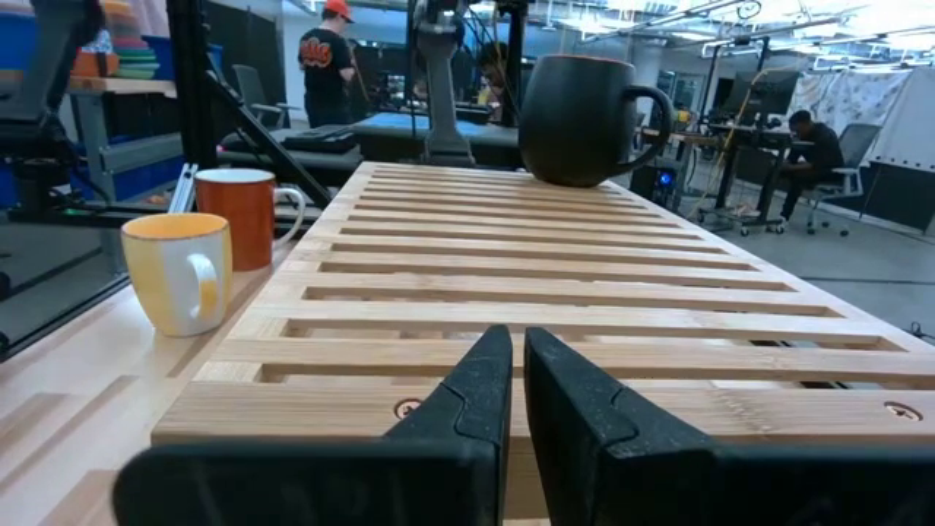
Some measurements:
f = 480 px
Which half of the photo could you skip when looking for the white handle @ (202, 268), left or right? right
To push the yellow mug off the nearer of the photo's left and right edges, which side of it do I poke, right or left? right
To extend this photo's scene beyond the yellow mug, continuing away from the gripper, should I add canvas on the left or right edge? left
Suppose a hand presses on the camera-view right side of the white handle and shoves it sideways; will the white handle go toward the gripper or away from the gripper? away from the gripper
